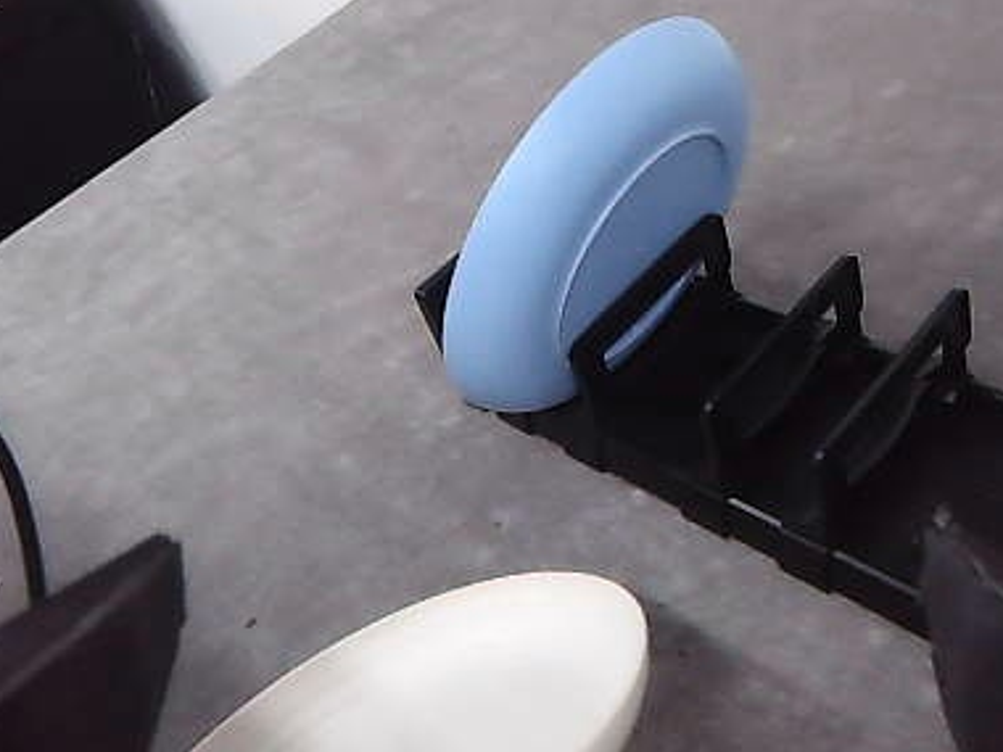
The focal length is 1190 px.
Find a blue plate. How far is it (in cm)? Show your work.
Location: (632, 156)
Edges: (453, 381), (727, 46)
Apparent span = sqrt((727 - 453)**2 + (381 - 46)**2) = 433 px
Physical span ~ 18.6 cm
Distance from the camera = focal length * physical span / apparent span = 1190 * 18.6 / 433 = 51.1 cm
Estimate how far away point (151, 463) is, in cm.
66.5
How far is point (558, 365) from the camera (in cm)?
52.2
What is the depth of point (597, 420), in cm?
54.7
